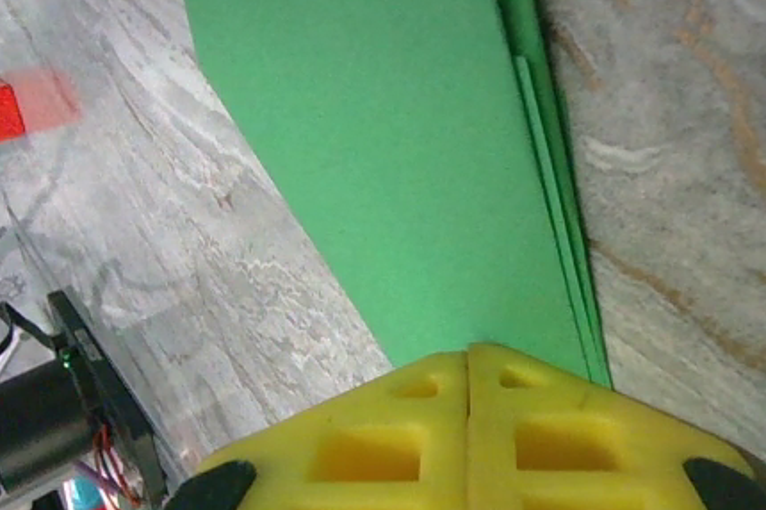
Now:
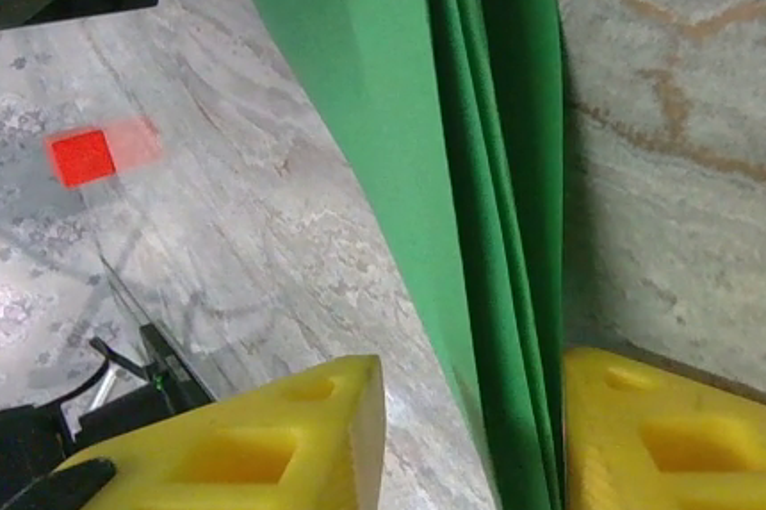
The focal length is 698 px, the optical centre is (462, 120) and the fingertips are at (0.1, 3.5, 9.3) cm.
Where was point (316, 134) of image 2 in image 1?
[269, 184]
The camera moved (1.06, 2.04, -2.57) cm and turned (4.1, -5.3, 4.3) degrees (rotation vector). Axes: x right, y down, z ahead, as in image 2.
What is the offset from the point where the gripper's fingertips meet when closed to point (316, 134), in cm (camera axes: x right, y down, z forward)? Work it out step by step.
Same point in image 1: (269, 184)
Lens distortion: small
Corrected for the turn = (269, 184) rotated by (-4.1, 5.3, -4.3) degrees = (342, 245)
Parallax in y = 245 − 134 = 111 px
Pixels from centre = 245 − 120 = 125 px
Depth = (focal length × move down − pixels from centre × move ahead) / parallax = (698 × 2.04 − 125 × (-2.57)) / 111 = (1423.92 − (-321.25)) / 111 = 1745.17 / 111 = 15.7 cm
Right of the camera = (x − centre x) × depth / focal length = (316 − 462) × 15.7 / 698 = -3.3 cm
Down from the camera = (y − centre y) × depth / focal length = (134 − 120) × 15.7 / 698 = 0.3 cm
From the fingertips = (right, down, depth) − fingertips = (-3.3, 0.3, 15.7) − (0.1, 3.5, 9.3) = (-3.4, -3.2, 6.4) cm
Between the fingers? no
